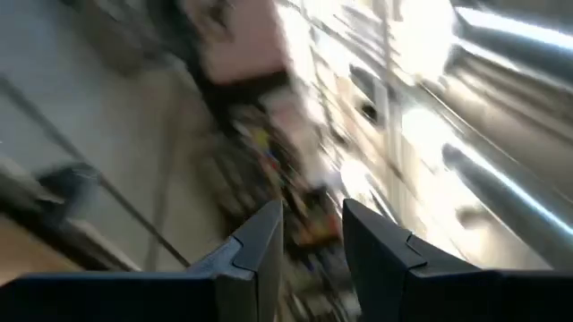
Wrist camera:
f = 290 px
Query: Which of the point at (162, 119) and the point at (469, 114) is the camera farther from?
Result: the point at (162, 119)
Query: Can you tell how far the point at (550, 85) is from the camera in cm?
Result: about 201 cm
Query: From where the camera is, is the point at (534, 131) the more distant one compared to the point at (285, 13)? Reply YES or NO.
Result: NO
